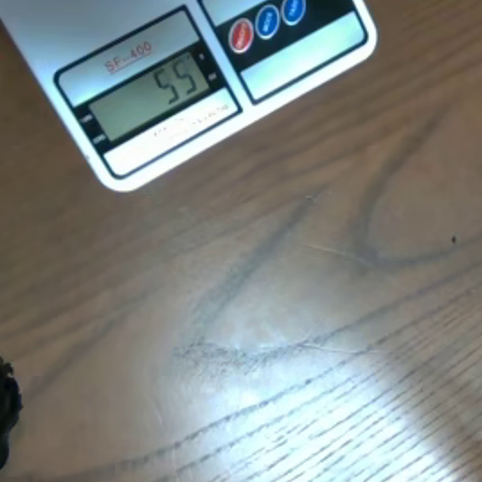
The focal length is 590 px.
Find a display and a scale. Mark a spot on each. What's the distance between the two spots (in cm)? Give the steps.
Display: pixel (166, 89), depth ≈ 27.1 cm
Scale: pixel (173, 53), depth ≈ 26.8 cm
Offset in the image plane ≈ 1.6 cm
Depth offset = 27.1 - 26.8 = 0.3 cm
Distance = sqrt(offset in the image plane^2 + depth offset^2) = sqrt(1.6^2 + 0.3^2) = 1.6 cm
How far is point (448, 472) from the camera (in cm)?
32.1
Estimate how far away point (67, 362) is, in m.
0.281
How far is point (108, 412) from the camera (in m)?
0.286
